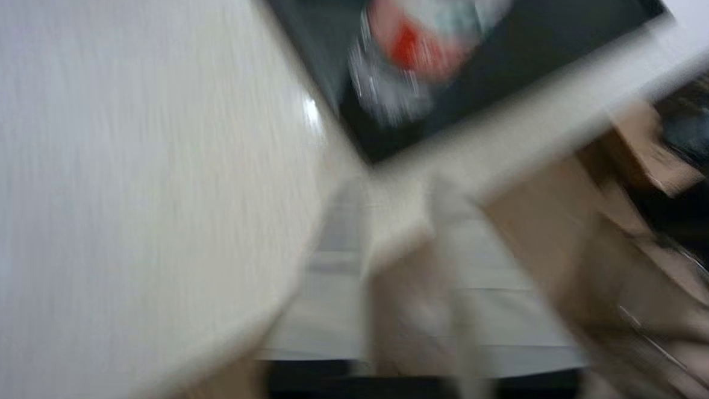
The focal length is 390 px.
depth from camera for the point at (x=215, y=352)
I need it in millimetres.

249 mm

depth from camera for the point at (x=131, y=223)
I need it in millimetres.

263 mm

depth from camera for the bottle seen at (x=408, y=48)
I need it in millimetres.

233 mm

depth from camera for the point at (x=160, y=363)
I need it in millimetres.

241 mm

